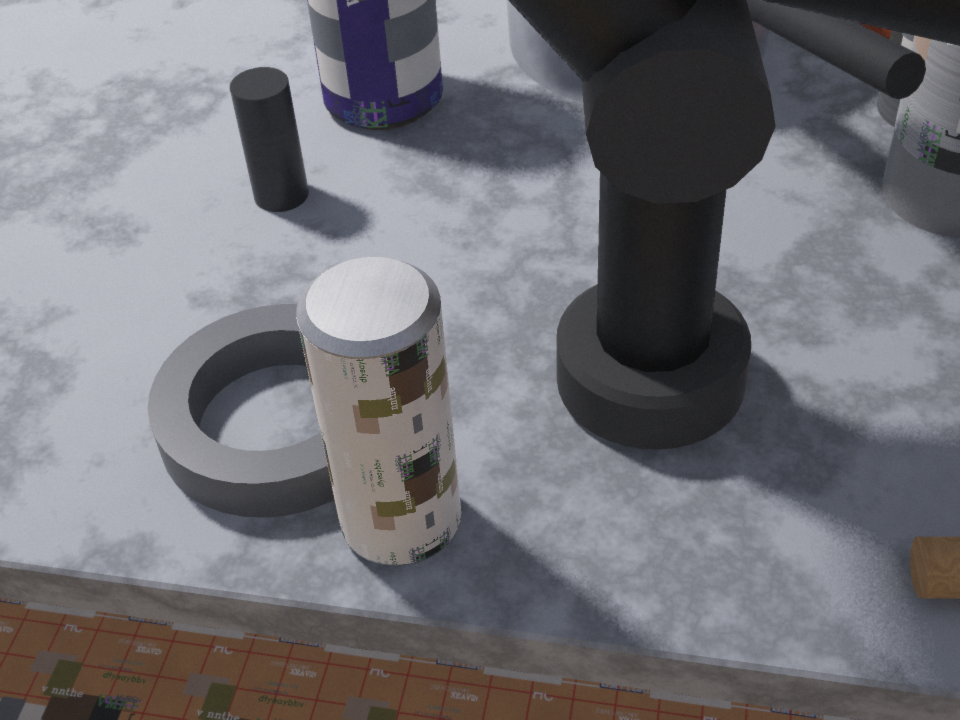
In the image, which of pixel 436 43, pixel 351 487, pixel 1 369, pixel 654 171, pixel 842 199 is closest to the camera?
pixel 654 171

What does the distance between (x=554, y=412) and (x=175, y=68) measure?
386 mm

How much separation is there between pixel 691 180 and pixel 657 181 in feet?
0.04

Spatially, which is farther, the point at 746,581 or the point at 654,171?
the point at 746,581

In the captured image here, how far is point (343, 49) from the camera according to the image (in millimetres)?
725

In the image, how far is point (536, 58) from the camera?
30.76 inches

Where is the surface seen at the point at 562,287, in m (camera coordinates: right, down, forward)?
(0.043, -0.038, 0.662)

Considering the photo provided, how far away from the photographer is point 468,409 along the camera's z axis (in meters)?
0.61

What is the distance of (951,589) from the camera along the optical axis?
0.51m

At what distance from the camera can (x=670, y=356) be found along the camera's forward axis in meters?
0.56

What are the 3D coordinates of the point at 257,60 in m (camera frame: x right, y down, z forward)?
(-0.144, -0.194, 0.828)

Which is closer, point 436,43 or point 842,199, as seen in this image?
point 842,199

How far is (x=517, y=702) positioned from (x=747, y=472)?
2.292ft

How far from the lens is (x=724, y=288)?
2.151ft

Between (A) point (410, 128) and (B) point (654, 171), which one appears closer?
(B) point (654, 171)

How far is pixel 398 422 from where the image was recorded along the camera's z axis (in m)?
0.48

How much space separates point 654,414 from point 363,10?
0.29 meters

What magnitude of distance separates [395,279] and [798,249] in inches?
11.22

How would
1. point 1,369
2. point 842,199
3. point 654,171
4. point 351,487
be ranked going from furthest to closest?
1. point 842,199
2. point 1,369
3. point 351,487
4. point 654,171

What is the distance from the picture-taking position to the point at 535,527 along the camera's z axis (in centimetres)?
55.6

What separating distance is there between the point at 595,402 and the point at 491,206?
0.594 ft

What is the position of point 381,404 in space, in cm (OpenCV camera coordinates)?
(-3.6, 1.6, 46.8)

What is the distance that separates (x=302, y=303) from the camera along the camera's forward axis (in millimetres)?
468
